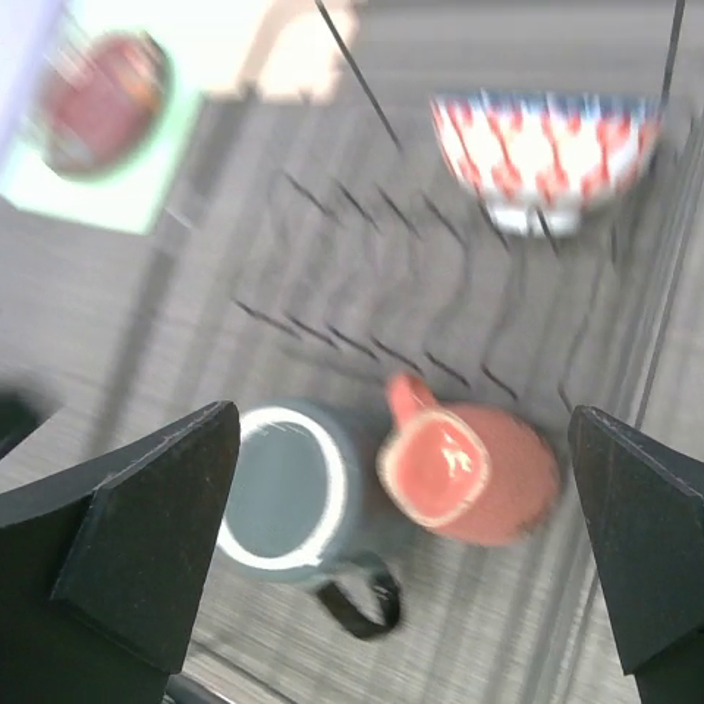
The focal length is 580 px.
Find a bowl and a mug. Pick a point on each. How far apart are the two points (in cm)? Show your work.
Bowl: at (544, 157), depth: about 24.6 cm
Mug: at (310, 517), depth: about 24.8 cm
Offset across the image: about 18.5 cm
Depth offset = 24.8 - 24.6 = 0.2 cm
Total distance = sqrt(offset across the image^2 + depth offset^2) = sqrt(18.5^2 + 0.2^2) = 18.5 cm
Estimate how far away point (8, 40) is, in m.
0.618
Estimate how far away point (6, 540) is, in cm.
6.5
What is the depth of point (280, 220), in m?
0.438
